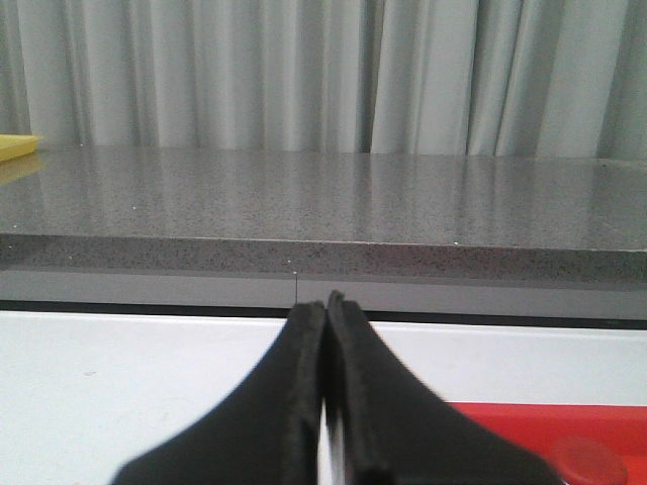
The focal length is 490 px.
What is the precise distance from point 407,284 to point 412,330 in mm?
52

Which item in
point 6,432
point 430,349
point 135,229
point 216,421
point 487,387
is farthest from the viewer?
point 135,229

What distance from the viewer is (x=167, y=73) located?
3.664 feet

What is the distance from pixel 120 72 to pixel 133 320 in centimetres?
76.7

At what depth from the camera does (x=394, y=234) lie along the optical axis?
0.578 meters

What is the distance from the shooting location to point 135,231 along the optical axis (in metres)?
0.569

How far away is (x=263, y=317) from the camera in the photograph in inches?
22.98

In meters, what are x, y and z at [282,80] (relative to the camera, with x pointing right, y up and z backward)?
(-0.095, 0.317, -1.127)

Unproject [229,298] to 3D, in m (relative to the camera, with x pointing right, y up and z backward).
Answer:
(-0.111, -0.092, -0.581)

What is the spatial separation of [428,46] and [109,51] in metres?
0.706

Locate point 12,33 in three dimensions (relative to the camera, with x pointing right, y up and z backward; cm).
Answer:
(-68.6, 41.0, -109.8)

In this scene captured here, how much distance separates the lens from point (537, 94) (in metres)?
1.152

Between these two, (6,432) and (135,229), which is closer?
(6,432)

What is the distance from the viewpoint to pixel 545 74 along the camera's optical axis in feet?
3.741

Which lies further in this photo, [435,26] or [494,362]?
[435,26]

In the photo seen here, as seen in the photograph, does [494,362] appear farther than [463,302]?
No

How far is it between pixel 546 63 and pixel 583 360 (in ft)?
2.731

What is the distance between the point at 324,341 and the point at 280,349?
1.5cm

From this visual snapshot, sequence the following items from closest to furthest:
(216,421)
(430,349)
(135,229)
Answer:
(216,421) < (430,349) < (135,229)

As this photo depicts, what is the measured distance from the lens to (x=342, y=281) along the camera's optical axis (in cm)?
56.6

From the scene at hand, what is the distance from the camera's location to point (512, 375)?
0.481 m

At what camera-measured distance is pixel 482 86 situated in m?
1.130

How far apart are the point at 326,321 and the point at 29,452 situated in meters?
0.370
